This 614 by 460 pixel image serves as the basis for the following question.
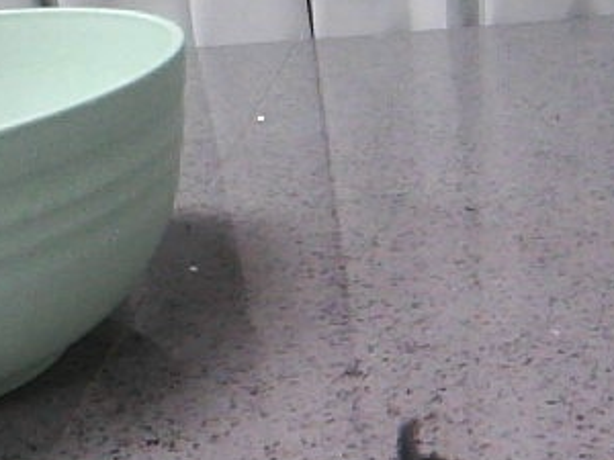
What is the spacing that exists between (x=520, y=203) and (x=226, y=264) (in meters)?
0.126

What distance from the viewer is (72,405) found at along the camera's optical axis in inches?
12.26

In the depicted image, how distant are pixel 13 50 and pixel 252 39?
1.195 ft

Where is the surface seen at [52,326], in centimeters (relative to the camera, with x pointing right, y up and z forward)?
(-7.2, -2.7, 29.0)

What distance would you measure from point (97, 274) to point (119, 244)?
0.011 metres

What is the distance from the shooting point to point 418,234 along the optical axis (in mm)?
401

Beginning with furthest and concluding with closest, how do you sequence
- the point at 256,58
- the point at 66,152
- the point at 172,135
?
the point at 256,58, the point at 172,135, the point at 66,152

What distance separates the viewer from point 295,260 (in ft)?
1.286

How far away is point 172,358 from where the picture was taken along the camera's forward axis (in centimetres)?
33.1

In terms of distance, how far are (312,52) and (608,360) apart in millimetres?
457

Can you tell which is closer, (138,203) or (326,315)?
(138,203)

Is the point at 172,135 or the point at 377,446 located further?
the point at 172,135

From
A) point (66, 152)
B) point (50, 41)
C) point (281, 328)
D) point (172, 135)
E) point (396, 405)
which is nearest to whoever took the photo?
point (66, 152)

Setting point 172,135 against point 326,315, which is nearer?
point 172,135

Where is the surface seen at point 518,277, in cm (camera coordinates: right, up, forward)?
(7.6, -1.7, 35.6)

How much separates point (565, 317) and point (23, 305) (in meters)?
0.167

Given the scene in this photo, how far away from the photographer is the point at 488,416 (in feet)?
0.911

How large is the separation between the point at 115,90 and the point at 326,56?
444 millimetres

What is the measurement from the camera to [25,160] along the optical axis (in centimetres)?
25.5

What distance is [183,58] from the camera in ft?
1.045

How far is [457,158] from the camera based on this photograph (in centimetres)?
48.0

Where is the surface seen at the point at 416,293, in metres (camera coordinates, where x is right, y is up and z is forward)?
(0.039, -0.022, 0.353)

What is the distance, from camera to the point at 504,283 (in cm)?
35.2
